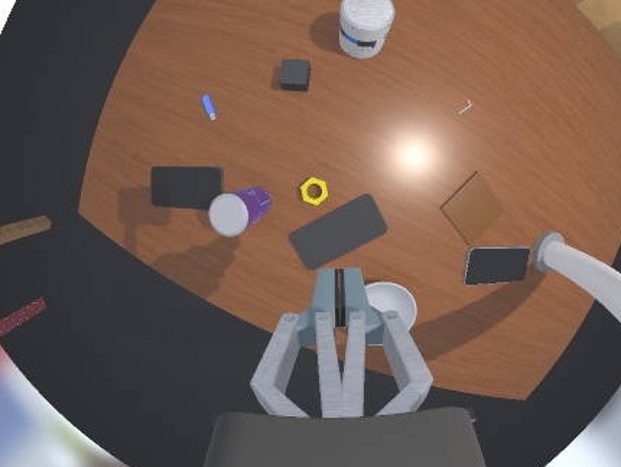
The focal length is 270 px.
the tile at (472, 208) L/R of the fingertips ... Right
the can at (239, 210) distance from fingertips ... 7.7 inches
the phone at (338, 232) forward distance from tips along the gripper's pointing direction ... 10.6 inches
